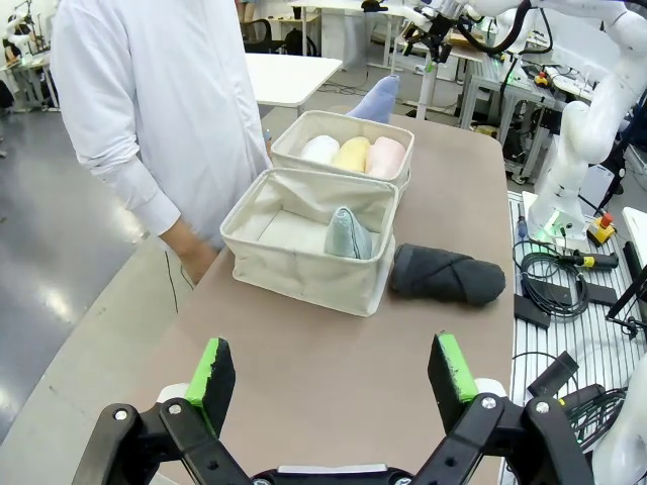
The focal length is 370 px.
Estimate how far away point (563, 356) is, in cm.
69.7
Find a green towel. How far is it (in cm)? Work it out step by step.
Pixel: (347, 236)
Edges: (347, 257), (352, 212)
Size in pixels = √((352 − 347)² + (257 − 212)²) = 45 px
Physical size ≈ 7.2 cm
Distance = focal length × physical size / size in pixels = 370 × 7.2 / 45 = 59.2 cm
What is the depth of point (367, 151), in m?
0.860
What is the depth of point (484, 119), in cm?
270.9
